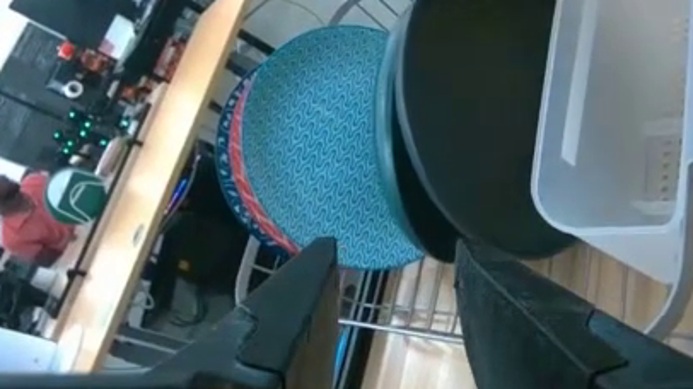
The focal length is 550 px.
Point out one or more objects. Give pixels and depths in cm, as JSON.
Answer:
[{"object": "white drainer tub", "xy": [635, 74], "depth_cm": 30.2}]

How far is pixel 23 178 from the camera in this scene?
2832 mm

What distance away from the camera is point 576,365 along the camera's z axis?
0.062m

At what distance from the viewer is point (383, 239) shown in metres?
0.452

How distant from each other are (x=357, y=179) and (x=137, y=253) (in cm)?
137.3

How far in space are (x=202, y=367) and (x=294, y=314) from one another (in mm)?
16

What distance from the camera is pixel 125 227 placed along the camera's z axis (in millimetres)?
1927

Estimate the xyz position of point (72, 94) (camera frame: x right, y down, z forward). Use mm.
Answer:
(-1420, -518, 2834)

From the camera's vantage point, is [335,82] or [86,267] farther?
[86,267]

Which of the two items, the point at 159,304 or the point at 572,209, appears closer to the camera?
the point at 572,209

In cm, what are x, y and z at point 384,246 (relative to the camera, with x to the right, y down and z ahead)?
(3.1, 4.2, 45.1)

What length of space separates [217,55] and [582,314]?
1966 mm

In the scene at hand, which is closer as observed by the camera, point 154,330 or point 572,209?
point 572,209

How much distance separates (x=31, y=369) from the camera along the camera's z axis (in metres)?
1.716

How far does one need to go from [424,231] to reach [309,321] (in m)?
0.271

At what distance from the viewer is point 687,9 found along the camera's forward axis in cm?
31.6

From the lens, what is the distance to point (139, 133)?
95.96 inches

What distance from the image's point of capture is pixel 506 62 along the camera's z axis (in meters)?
0.343
